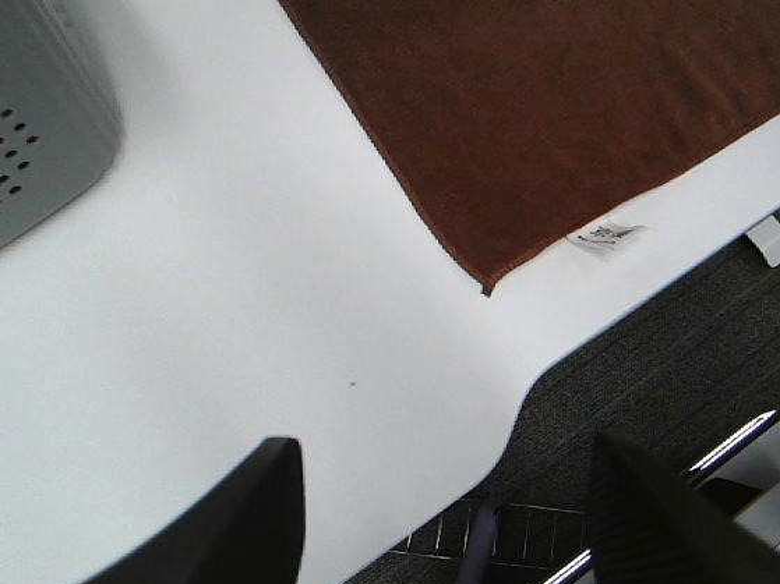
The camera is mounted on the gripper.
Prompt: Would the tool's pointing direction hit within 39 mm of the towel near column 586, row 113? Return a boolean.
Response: false

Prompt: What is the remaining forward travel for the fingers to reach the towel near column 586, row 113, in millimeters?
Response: 286

